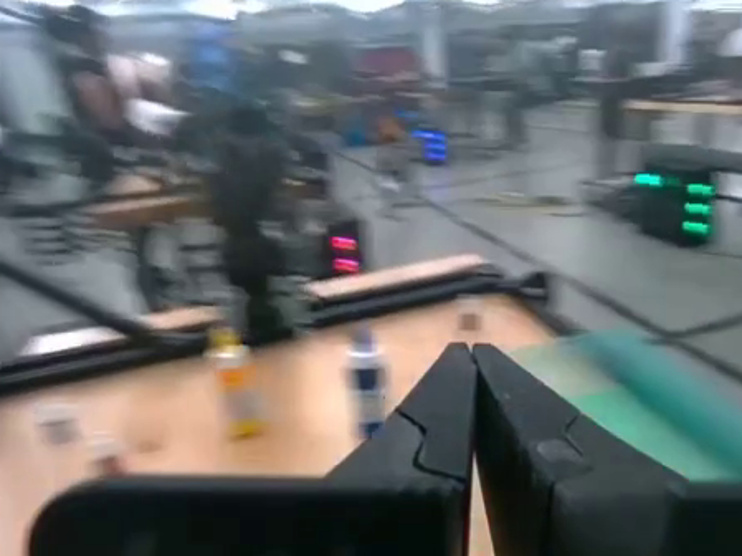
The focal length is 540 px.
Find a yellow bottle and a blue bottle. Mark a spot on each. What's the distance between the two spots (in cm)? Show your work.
Yellow bottle: at (228, 353), depth ≈ 52.9 cm
Blue bottle: at (364, 354), depth ≈ 50.7 cm
Gap in the image plane ≈ 13.7 cm
Depth gap = 52.9 - 50.7 = 2.2 cm
Distance = √(gap in the image plane² + depth gap²) = √(13.7² + 2.2²) = 13.9 cm
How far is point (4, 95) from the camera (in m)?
2.257
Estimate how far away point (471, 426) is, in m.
0.073
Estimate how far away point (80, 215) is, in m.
1.864
